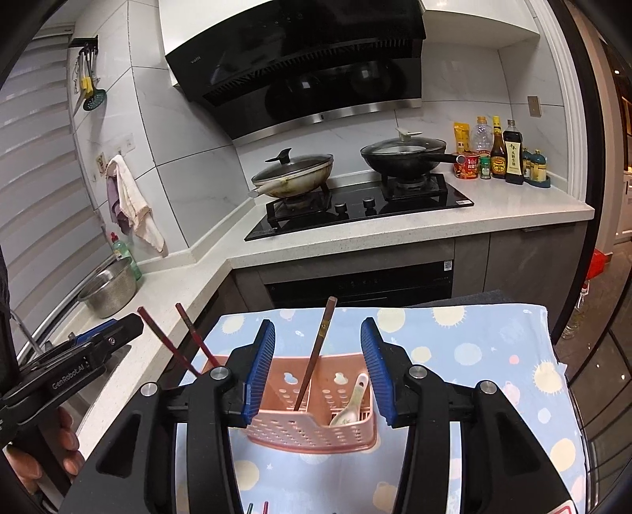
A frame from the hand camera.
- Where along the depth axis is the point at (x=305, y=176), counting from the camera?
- Its depth is about 30.7 inches.
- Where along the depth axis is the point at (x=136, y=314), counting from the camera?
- Its depth is about 6.0 inches.
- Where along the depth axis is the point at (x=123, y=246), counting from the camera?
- Its depth is about 29.6 inches.
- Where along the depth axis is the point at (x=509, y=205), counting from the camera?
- Its depth is about 22.6 inches.
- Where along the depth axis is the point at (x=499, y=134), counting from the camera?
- Its depth is about 27.5 inches.
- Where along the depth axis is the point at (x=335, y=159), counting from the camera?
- Its depth is about 42.5 inches.
